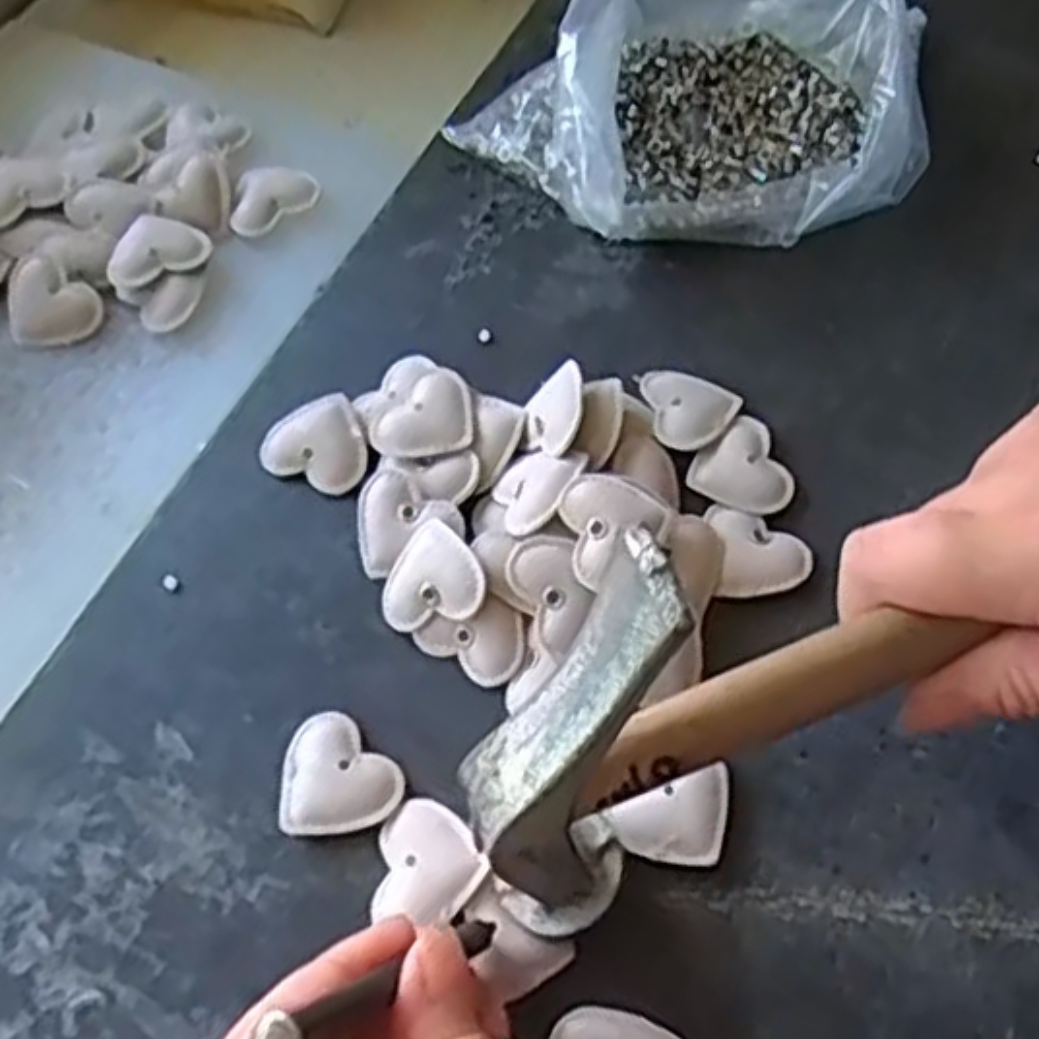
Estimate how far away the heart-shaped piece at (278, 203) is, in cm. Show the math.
Edge pixels: (230, 229), (315, 180)
Actual size ≈ 3.6 cm
Size in pixels = √((315 − 230)² + (229 − 180)²) = 98 px
Focal length ≈ 1150 px
Depth = focal length × actual size / size in pixels = 1150 × 3.6 / 98 = 42.2 cm
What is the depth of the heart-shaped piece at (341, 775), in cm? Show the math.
Edge pixels: (279, 782), (405, 782)
Actual size ≈ 3.4 cm
Size in pixels = 405 − 279 = 126 px
Depth = focal length × actual size / size in pixels = 1150 × 3.4 / 126 = 31.0 cm
